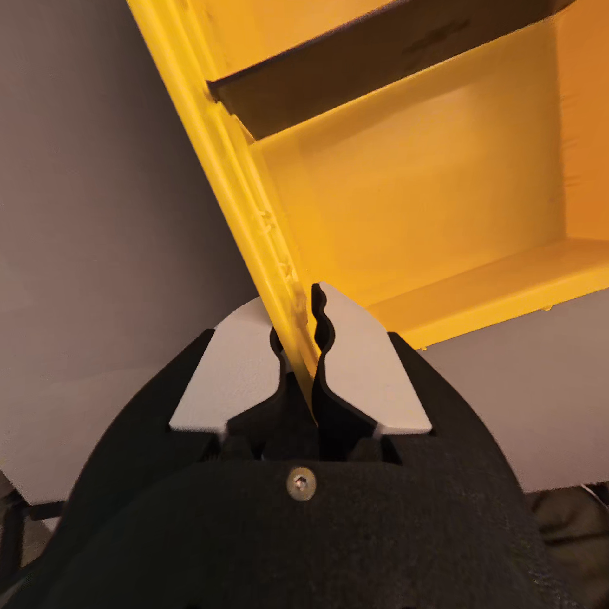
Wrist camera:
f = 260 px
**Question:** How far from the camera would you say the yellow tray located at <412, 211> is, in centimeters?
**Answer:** 17.5

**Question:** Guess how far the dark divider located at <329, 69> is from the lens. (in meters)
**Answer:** 0.110

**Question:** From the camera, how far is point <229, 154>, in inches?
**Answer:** 3.8

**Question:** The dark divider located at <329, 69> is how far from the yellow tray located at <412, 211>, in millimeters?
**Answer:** 98

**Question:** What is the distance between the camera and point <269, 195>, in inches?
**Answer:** 5.6

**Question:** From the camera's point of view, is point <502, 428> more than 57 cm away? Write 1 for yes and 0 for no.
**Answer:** 0

